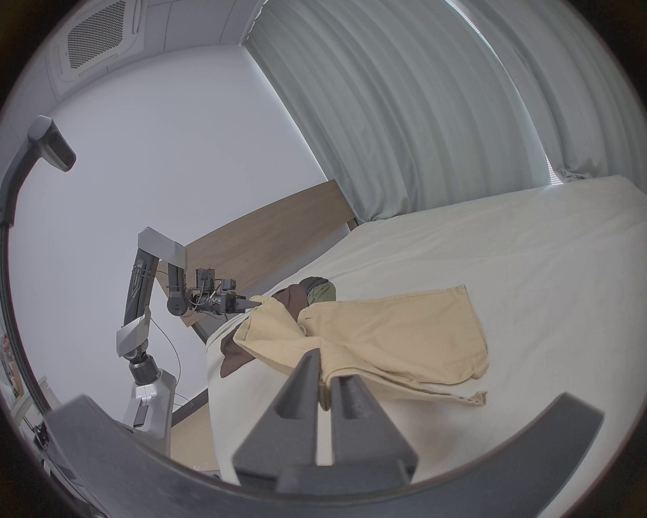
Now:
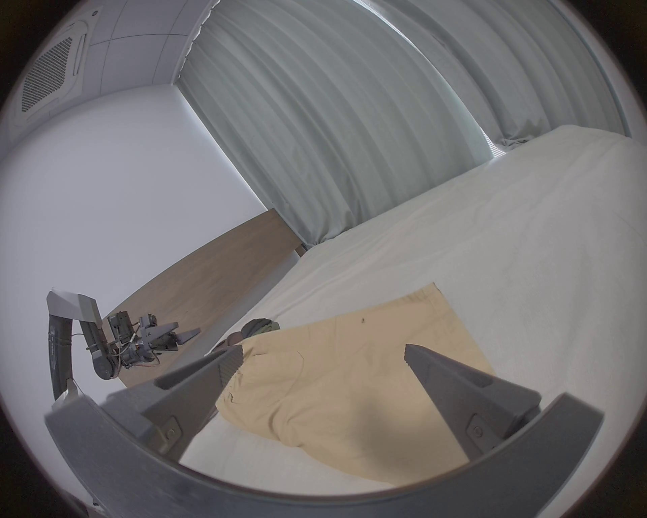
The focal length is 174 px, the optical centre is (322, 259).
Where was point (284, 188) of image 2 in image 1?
[348, 163]
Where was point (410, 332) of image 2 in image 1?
[441, 307]
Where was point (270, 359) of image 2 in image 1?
[333, 307]
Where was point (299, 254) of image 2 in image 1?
[350, 227]
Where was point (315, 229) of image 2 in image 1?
[370, 207]
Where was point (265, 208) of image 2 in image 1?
[326, 179]
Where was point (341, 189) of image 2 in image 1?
[403, 176]
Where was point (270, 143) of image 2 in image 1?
[341, 118]
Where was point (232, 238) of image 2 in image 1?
[294, 201]
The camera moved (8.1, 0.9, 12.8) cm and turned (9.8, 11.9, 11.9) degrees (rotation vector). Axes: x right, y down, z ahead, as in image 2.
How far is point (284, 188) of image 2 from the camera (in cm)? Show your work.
Same point in image 1: (348, 163)
Lens distortion: too large to triangulate
Depth by eye ≈ 128.1 cm
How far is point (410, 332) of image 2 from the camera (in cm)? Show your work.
Same point in image 1: (441, 307)
Lens distortion: too large to triangulate
Depth by eye ≈ 22.5 cm
